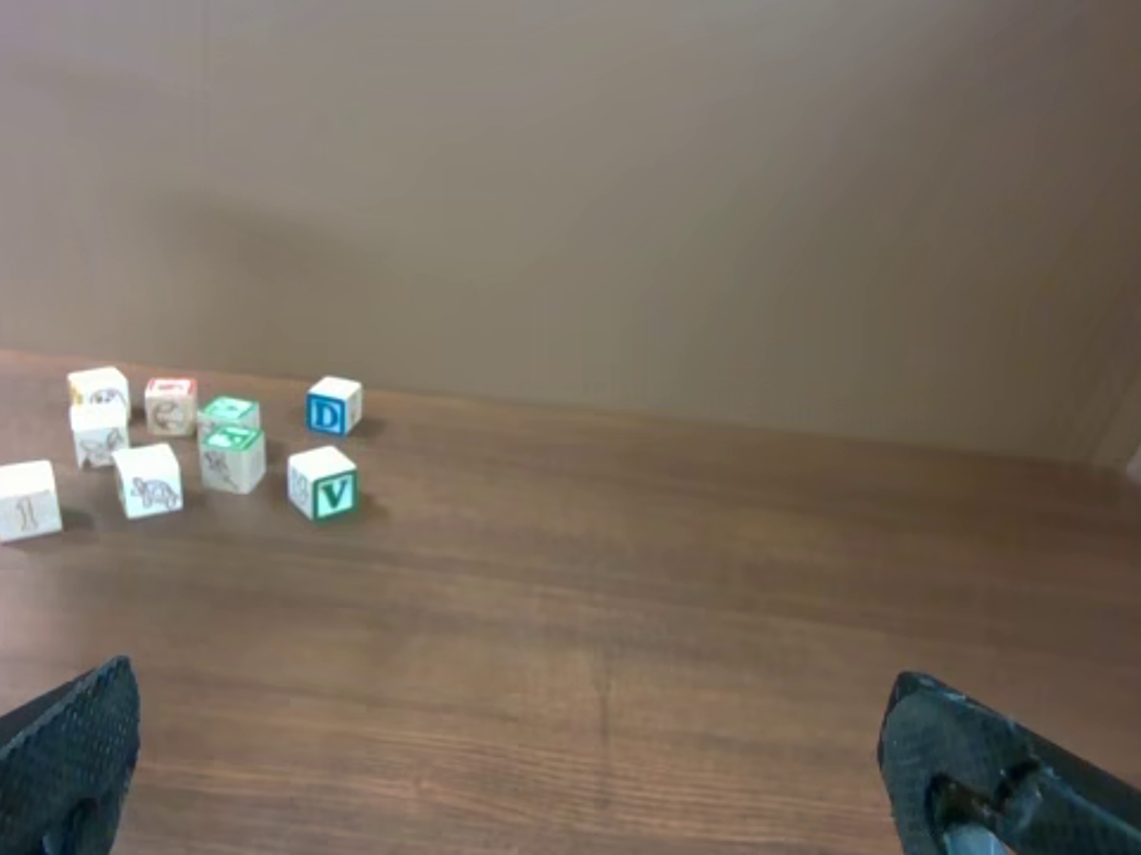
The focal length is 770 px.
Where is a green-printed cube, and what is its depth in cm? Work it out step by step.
Position in the image: (236, 442)
Edges: (200, 459), (265, 459)
Size in pixels = 265 - 200 = 65 px
True size ~ 3.7 cm
Depth = focal length * true size / size in pixels = 770 * 3.7 / 65 = 43.8 cm
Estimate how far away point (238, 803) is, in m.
0.28
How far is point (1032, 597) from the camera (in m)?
0.46
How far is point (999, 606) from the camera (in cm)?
44.8
